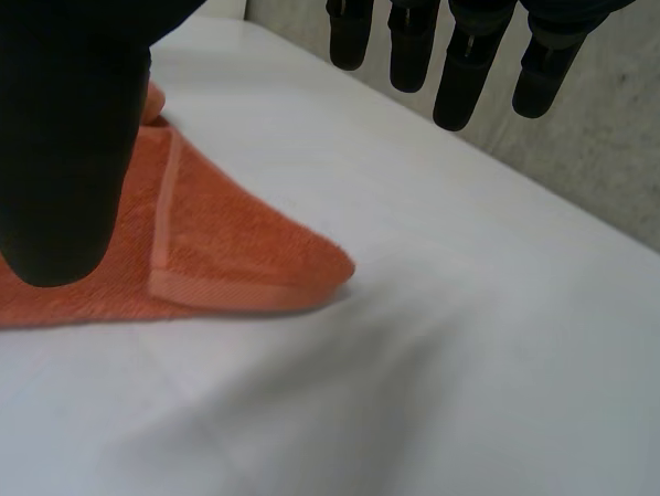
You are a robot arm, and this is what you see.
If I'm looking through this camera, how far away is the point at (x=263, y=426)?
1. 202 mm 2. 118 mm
1. 202 mm

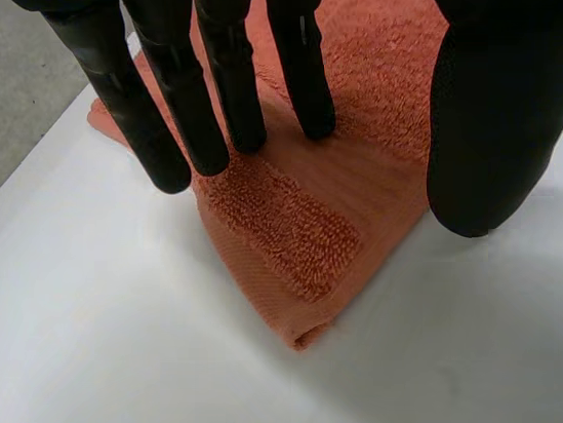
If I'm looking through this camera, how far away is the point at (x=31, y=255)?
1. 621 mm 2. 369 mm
2. 369 mm

